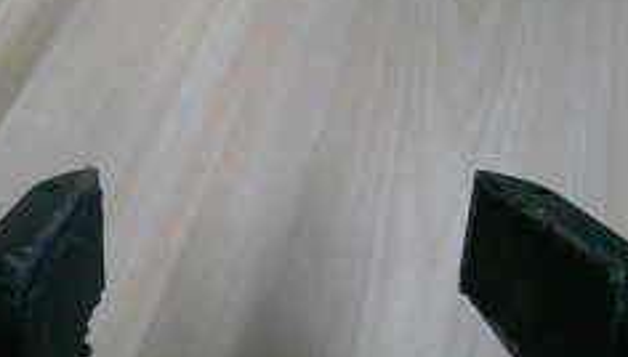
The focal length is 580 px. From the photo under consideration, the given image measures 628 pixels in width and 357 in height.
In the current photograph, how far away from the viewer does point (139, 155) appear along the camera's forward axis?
0.148 metres

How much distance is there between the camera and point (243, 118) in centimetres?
16.1

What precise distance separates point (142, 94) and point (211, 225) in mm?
42

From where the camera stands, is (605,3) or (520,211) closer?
(520,211)

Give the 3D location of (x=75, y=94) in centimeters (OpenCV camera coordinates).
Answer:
(-6.5, -2.3, 15.1)

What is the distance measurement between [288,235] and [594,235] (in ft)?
0.273

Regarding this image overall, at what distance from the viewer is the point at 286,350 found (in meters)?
0.139

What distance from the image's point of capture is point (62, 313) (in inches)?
2.94

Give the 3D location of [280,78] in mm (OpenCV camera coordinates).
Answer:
(-10, -29, 170)

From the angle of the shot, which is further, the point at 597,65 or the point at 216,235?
the point at 597,65

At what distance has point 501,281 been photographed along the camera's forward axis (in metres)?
0.093

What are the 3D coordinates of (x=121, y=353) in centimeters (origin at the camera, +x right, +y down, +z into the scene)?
(-4.4, 4.0, 12.8)

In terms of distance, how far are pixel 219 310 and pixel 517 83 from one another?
0.119 m

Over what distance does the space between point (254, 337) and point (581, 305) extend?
0.080 metres

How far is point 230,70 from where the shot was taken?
166 millimetres

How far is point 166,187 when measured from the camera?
147mm

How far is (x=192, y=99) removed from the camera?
0.523ft

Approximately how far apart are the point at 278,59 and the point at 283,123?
0.022 metres

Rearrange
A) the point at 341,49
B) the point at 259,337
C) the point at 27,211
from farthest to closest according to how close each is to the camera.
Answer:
the point at 341,49, the point at 259,337, the point at 27,211

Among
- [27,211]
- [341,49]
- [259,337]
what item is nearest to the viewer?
[27,211]

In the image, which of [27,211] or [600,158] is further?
[600,158]

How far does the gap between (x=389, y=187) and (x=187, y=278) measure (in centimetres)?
6.1

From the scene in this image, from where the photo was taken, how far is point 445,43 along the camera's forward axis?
0.628 feet
